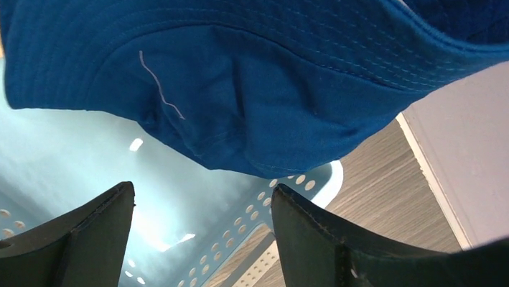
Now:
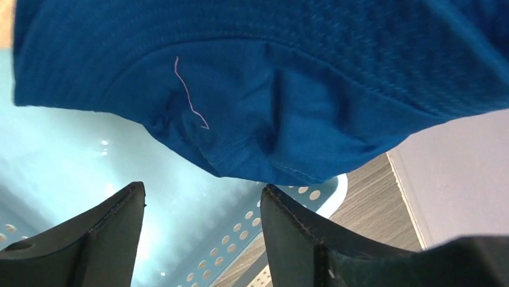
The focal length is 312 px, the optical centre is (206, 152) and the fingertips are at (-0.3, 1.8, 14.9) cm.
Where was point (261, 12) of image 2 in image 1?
out of view
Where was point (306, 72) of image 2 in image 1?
[259, 54]
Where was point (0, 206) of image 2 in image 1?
[11, 204]
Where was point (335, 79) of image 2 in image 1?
[287, 59]
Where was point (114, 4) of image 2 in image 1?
[74, 4]
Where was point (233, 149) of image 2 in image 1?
[217, 142]
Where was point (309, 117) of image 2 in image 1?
[274, 104]
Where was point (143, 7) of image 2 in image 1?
[99, 4]
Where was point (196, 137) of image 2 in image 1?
[179, 129]
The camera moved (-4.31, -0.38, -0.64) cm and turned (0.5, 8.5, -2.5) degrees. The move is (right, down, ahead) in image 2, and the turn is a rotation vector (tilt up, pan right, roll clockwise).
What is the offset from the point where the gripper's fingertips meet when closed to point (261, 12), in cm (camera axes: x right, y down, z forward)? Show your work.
Match in image 1: out of view, so can't triangulate
Depth by eye: about 13.4 cm
Right of the camera = (x - centre x) * depth / focal length = (261 - 206) * 13.4 / 312 = 2.4 cm
Down from the camera = (y - centre y) * depth / focal length = (12 - 152) * 13.4 / 312 = -6.0 cm
From the fingertips = (right, down, depth) - fingertips = (2.4, -6.0, 13.4) - (-0.3, 1.8, 14.9) = (2.7, -7.8, -1.5) cm
Is that point where the fingertips would close? no
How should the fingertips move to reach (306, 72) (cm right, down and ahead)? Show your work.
Match in image 1: (259, 54)
Lens distortion: small
With the camera's turn undone = (259, 54) rotated by (-0.5, -8.5, 2.5) degrees = (216, 60)
Parallax in x = 216 - 306 = -90 px
Pixels from centre = 216 - 206 = 10 px
Depth = (focal length * move right - pixels from centre * move ahead) / parallax = (312 * (-4.31) - 10 * (-0.64)) / (-90) = (-1344.72 - (-6.4)) / (-90) = -1338.32 / (-90) = 14.9 cm
Right of the camera = (x - centre x) * depth / focal length = (306 - 206) * 14.9 / 312 = 4.8 cm
Down from the camera = (y - centre y) * depth / focal length = (72 - 152) * 14.9 / 312 = -3.8 cm
From the fingertips = (right, down, depth) - fingertips = (4.8, -3.8, 14.9) - (-0.3, 1.8, 14.9) = (5.1, -5.6, 0.0) cm
Is that point where the fingertips would close? no
